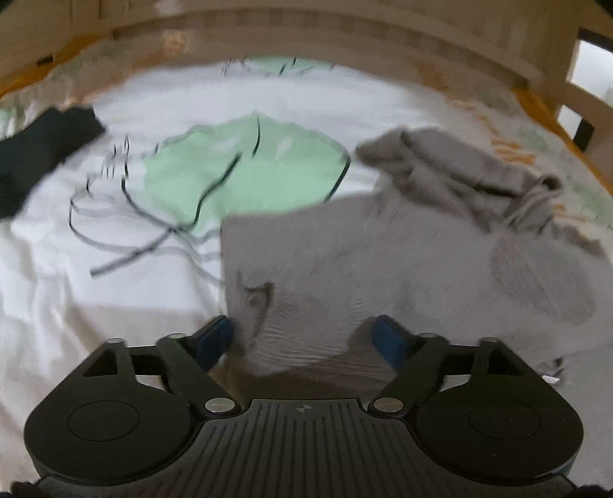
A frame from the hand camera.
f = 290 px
Distance from camera: which is greater, the grey sweater at column 402, row 268 or the spot at column 459, row 95?
Answer: The spot at column 459, row 95
what depth is the spot at column 352, row 31 at
Give it in centimeters. A rough figure will do. Spell it out.
Answer: Seventy-five centimetres
Which one is farther, camera-wise: the spot at column 523, row 329 or the spot at column 159, row 76?
Answer: The spot at column 159, row 76
Estimate the camera's range to the spot at column 134, row 243. Give it in centimeters. A rough figure will do. Spell it out.
Answer: Eighteen centimetres
Please tell me the depth of the bed at column 77, row 307 as seen from the camera. Give it in centimeters. A rough figure will do. Spell it out.
Answer: Fourteen centimetres
How far is the spot at column 150, row 408 from me, looking through this camera, in centimeters? A rough figure will do. Spell it out.
Answer: Five centimetres
How long would a straight line from the spot at column 459, row 95 to the bed at column 77, row 307 be, in centimeters? A rough figure will do. Spell it out.
Answer: Eighty-seven centimetres
How far is the spot at column 338, row 272 from me, looking through this camera, in centimeters? A rough figure will do. Spell it out.
Answer: Seventeen centimetres
